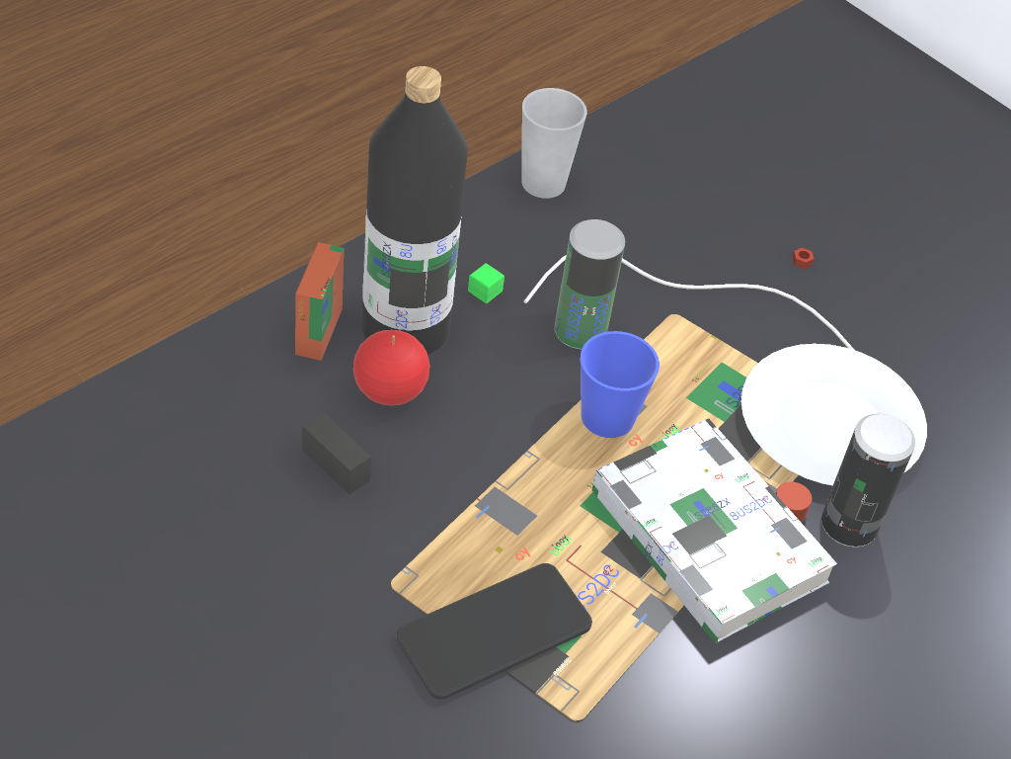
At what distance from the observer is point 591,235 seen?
5.270ft

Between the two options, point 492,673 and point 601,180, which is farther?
point 601,180

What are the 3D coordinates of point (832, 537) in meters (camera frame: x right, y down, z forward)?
(0.299, 0.144, 1.558)

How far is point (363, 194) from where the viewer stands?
8.823 feet

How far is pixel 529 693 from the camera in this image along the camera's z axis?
56.21 inches

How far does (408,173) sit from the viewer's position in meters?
1.487

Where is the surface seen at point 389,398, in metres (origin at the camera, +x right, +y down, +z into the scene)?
(-0.108, 0.018, 1.587)

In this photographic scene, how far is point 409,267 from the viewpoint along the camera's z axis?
5.147ft

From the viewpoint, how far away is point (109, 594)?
145.3cm

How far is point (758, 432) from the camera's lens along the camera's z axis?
1618 millimetres

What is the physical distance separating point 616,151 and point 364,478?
0.547 meters

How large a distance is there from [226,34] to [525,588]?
5.592 ft

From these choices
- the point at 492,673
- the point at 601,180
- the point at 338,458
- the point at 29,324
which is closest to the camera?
the point at 492,673

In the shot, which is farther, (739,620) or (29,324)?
(29,324)

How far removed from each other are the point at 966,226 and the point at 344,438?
758mm

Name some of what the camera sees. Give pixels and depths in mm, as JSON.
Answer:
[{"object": "cylinder", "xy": [795, 498], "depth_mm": 1562}, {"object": "phone", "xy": [493, 631], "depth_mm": 1453}]

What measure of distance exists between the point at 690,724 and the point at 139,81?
1770 millimetres

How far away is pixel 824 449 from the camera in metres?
1.628
